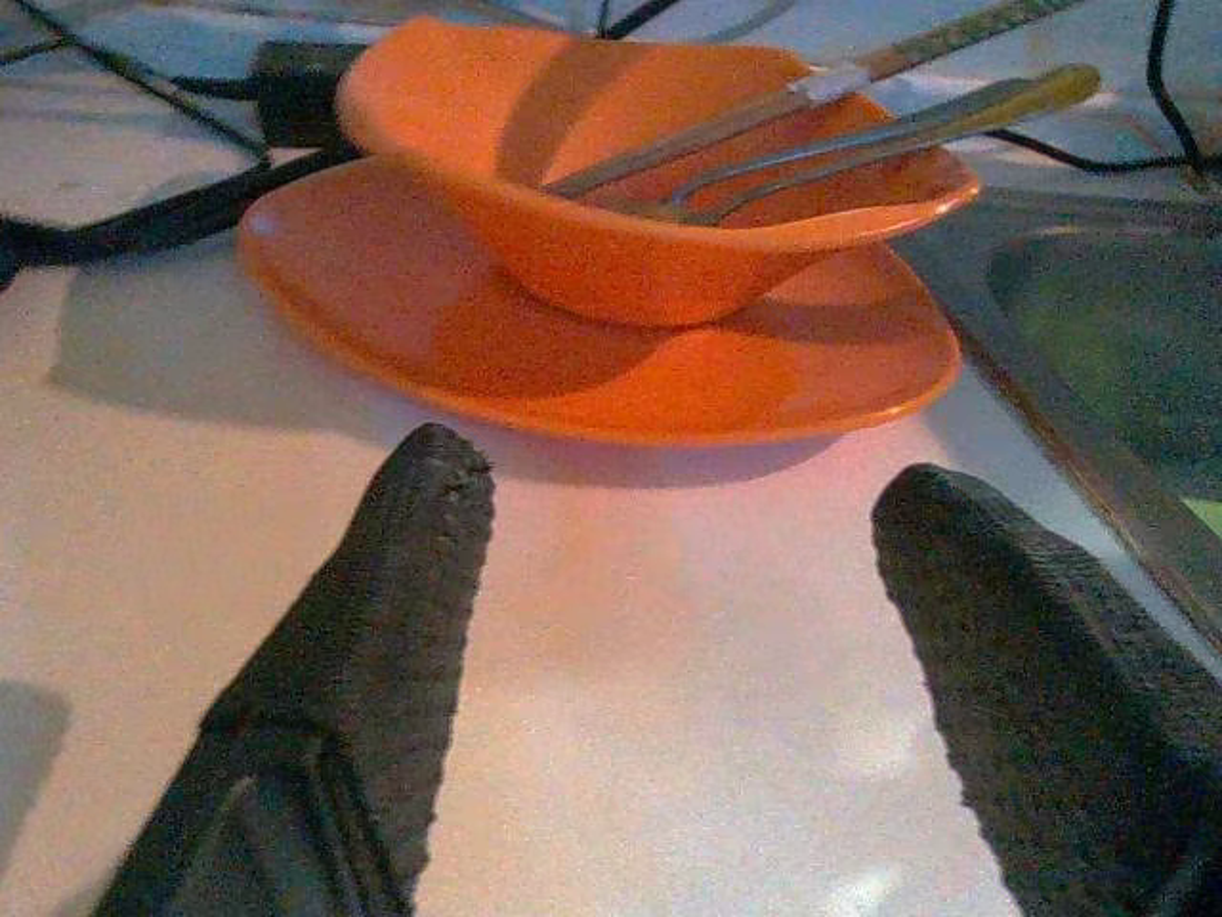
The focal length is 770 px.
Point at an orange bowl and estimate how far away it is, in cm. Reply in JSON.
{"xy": [489, 113], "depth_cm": 26.5}
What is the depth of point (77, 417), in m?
0.19
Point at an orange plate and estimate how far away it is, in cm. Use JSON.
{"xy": [405, 333], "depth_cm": 22.0}
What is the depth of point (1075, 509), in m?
0.21
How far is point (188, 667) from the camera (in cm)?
14.5
